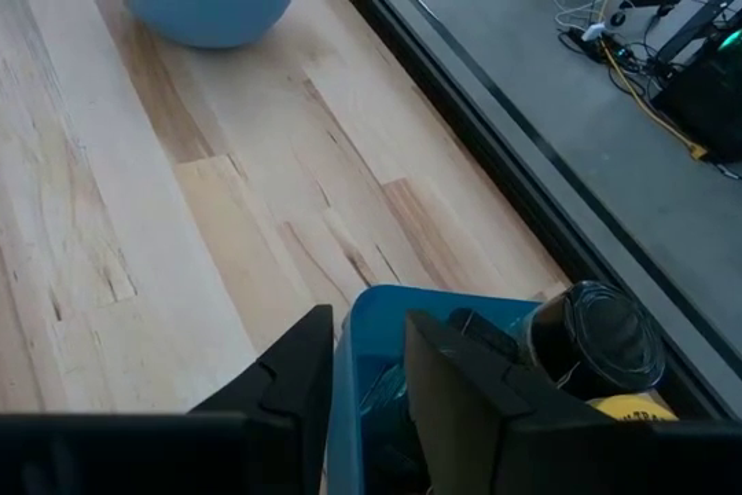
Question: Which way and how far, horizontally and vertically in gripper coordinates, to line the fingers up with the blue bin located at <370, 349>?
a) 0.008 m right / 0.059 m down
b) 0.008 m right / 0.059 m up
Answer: a

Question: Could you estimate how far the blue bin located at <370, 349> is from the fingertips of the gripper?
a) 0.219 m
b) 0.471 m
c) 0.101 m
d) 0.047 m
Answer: c

